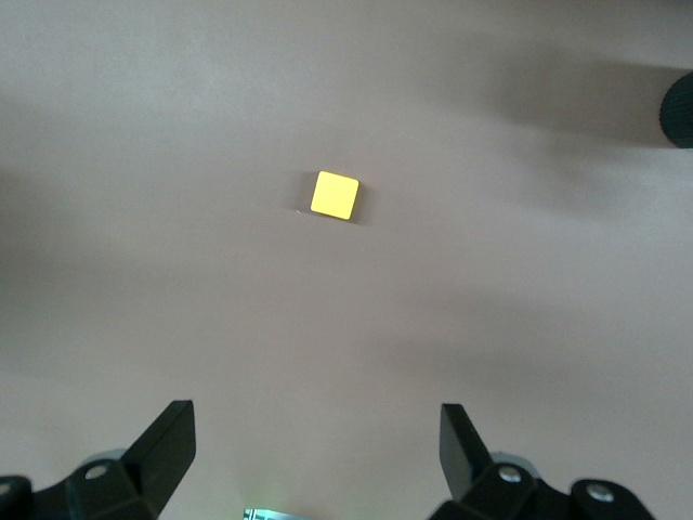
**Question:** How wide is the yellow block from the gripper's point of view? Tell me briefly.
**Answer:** 49 mm

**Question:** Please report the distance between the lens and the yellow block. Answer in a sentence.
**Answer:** That's 515 mm.

